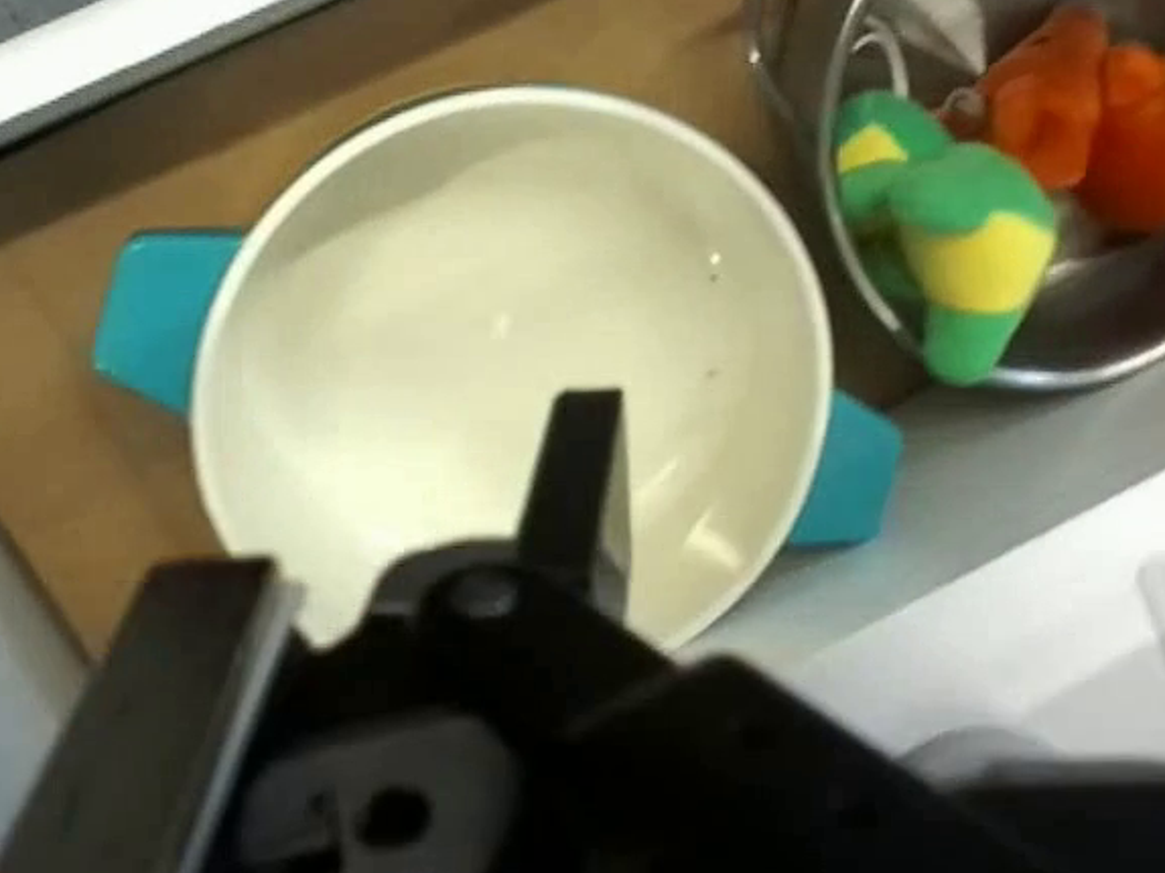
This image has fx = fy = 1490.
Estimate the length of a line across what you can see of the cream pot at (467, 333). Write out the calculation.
True span ≈ 12.3 cm
Edge pixels: (196, 361), (833, 369)
Apparent span = sqrt((833 - 196)^2 + (369 - 361)^2) = 637 px
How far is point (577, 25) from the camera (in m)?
0.34
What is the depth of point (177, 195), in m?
0.33
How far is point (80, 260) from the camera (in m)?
0.33
